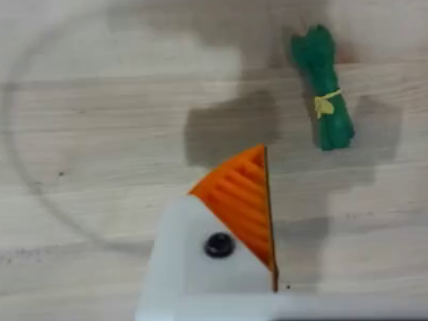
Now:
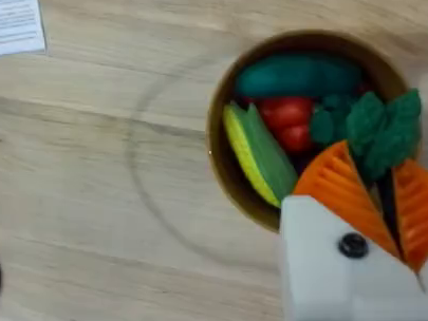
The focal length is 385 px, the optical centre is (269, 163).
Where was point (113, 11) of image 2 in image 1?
out of view
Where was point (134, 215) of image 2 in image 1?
[13, 4]
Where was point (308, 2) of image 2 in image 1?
out of view
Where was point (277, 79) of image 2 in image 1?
out of view
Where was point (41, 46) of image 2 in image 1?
out of view
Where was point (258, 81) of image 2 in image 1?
out of view
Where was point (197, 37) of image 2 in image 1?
out of view
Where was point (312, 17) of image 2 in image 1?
out of view
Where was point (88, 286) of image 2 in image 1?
out of view
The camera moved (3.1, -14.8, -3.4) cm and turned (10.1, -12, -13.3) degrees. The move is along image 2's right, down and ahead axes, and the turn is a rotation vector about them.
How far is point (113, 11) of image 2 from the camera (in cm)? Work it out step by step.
Same point in image 1: out of view, so can't triangulate
Depth ≈ 37.3 cm
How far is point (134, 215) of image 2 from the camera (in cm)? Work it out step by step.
Same point in image 1: (13, 4)
Lens distortion: small
With the camera's turn undone = (13, 4) rotated by (-10.1, 12, 13.3) degrees = (155, 52)
Shift in y = 52 - 215 = -163 px
Pixels from centre = 52 - 163 = -111 px
Depth = (focal length × move down - pixels from centre × move ahead) / shift = (385 × (-14.8) - (-111) × (-3.4)) / (-163) = (-5698 - 377.4) / (-163) = -6075.4 / (-163) = 37.3 cm
